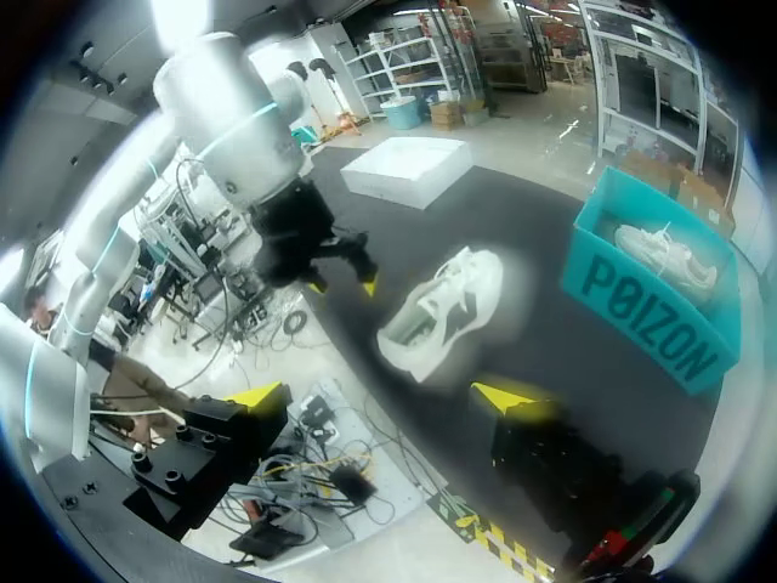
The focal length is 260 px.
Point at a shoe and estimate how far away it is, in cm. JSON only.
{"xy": [454, 304], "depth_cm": 40.2}
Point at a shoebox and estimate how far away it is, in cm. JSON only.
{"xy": [406, 170], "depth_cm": 68.7}
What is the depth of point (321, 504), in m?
0.771
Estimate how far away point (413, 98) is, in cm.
306.8
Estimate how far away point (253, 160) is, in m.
0.189
